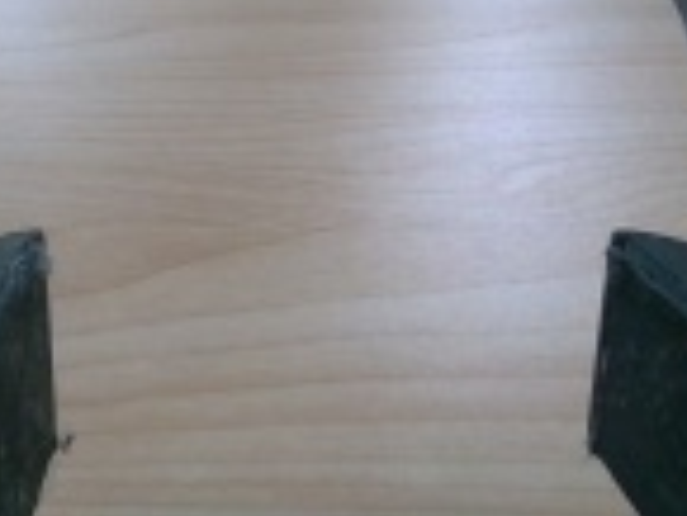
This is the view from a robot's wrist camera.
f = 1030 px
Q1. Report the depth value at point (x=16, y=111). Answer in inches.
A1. 10.2 in

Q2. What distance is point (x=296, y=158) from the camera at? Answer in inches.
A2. 9.4 in

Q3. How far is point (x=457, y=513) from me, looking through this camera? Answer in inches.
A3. 6.3 in

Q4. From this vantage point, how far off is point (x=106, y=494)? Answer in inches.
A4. 6.4 in

